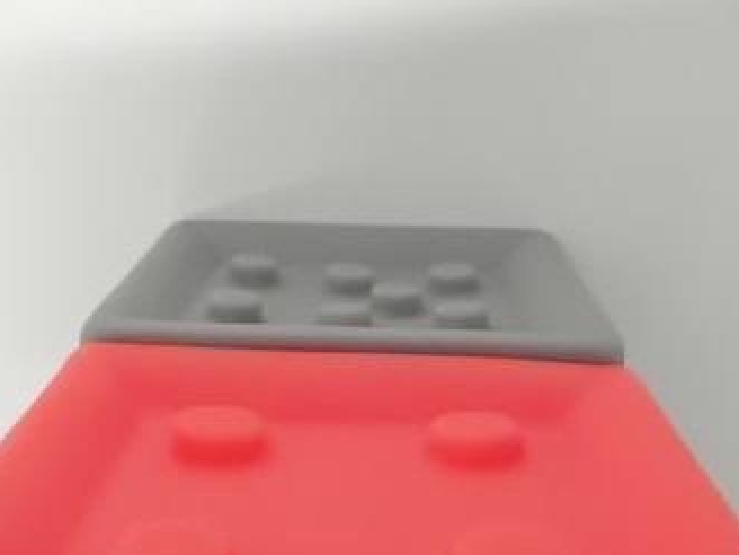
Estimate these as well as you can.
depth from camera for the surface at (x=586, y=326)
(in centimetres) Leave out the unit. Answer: 11.6
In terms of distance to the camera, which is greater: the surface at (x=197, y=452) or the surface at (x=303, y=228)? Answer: surface at (x=303, y=228)
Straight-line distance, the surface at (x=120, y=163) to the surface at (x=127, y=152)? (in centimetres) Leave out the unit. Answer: 0.2
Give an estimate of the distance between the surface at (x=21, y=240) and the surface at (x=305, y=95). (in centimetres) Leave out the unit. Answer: 4.5
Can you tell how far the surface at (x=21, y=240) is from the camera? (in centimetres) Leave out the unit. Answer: 16.3
